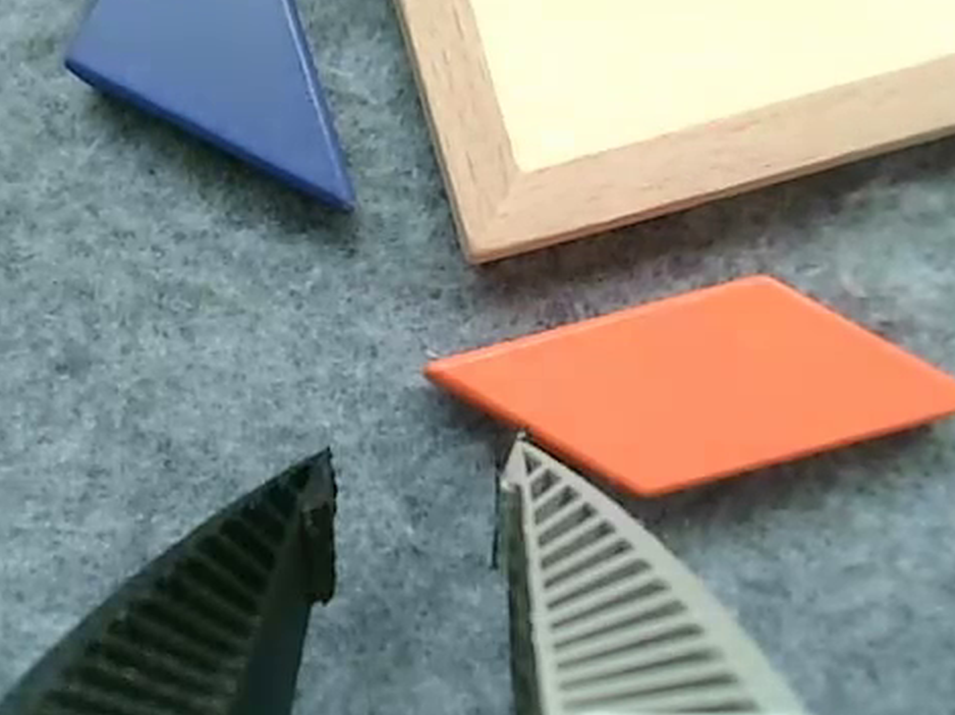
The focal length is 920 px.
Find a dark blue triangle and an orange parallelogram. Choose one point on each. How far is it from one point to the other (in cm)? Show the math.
Dark blue triangle: pixel (190, 31), depth ≈ 13.0 cm
Orange parallelogram: pixel (679, 392), depth ≈ 12.3 cm
Offset in the image plane ≈ 8.4 cm
Depth offset = 13.0 - 12.3 = 0.7 cm
Distance = sqrt(offset in the image plane^2 + depth offset^2) = sqrt(8.4^2 + 0.7^2) = 8.4 cm
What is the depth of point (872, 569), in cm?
13.0
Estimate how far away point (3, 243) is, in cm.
13.8
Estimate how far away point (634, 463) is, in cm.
12.2
